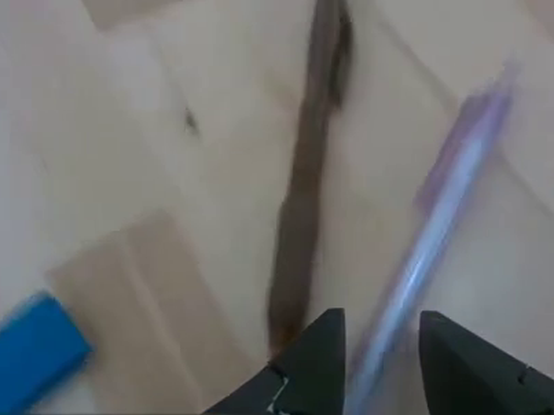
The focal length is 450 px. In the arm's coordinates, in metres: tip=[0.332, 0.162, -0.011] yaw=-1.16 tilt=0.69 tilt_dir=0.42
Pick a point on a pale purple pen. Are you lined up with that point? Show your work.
Pale purple pen: pixel (429, 254)
Where the gripper would land, going straight down: (382, 331)
Gap right in the image ≈ 0.014 m
Gap up in the image ≈ 0.021 m
Image right, in the arm's axes = (cos(yaw), sin(yaw)) = (cos(-1.16), sin(-1.16)) = (0.399, -0.917)
Image up, in the arm's axes = (-sin(yaw), cos(yaw)) = (0.917, 0.399)
Move = gap right · image right + gap up · image up = 0.014 · (0.399, -0.917) + 0.021 · (0.917, 0.399) = (0.025, -0.004) m
New position = tip + move = (0.332, 0.162) + (0.025, -0.004) = (0.357, 0.158) m
Length of the move = √(0.025² + (-0.004)²) = 0.025 m
Lined up (within 0.02 m)? 0.025 ≥ 0.02, so no
